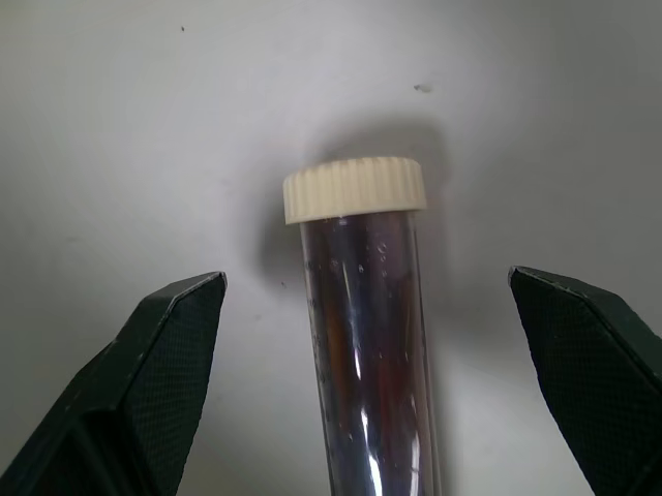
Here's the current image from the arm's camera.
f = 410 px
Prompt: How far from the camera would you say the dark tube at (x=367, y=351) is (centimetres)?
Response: The camera is 9.0 cm from the dark tube at (x=367, y=351).

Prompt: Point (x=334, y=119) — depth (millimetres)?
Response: Somewhere near 114 mm.

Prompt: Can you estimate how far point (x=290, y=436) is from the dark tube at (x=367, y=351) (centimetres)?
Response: It comes to 4.1 cm.

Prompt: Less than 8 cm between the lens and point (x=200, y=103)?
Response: nope

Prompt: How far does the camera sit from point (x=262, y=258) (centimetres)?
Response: Its depth is about 11.8 cm.

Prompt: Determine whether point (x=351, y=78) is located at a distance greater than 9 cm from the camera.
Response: yep

